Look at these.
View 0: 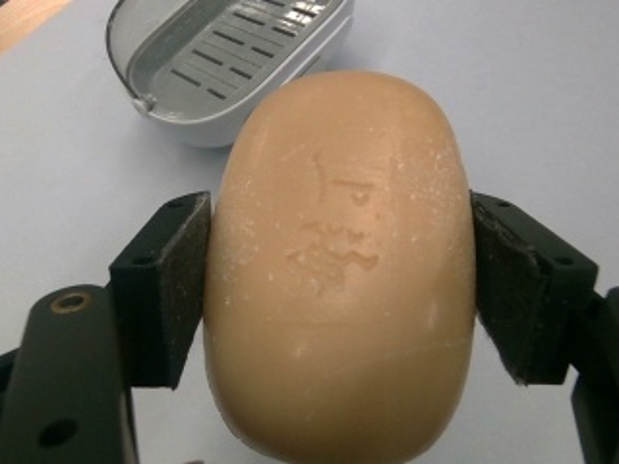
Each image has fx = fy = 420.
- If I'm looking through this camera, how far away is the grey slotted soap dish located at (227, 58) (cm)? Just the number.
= 21.8
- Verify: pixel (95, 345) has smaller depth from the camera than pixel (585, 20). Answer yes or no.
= yes
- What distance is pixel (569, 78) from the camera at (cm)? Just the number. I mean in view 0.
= 24.6
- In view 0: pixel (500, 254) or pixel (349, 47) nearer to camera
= pixel (500, 254)
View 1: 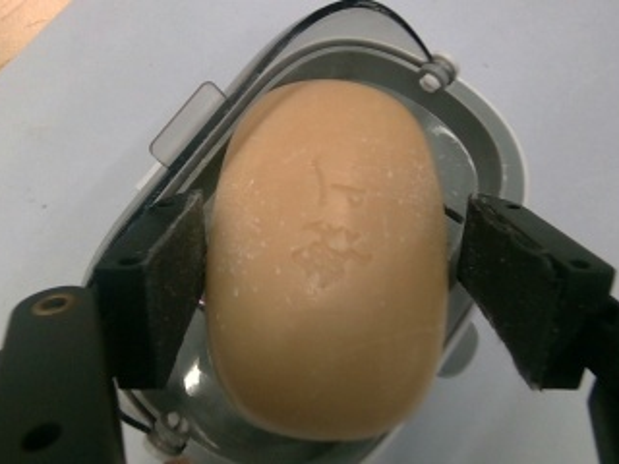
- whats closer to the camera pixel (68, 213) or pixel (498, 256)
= pixel (498, 256)
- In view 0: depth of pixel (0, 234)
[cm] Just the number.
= 22.6
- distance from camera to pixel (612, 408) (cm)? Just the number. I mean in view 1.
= 6.4
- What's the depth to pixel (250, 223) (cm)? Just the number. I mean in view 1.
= 8.7
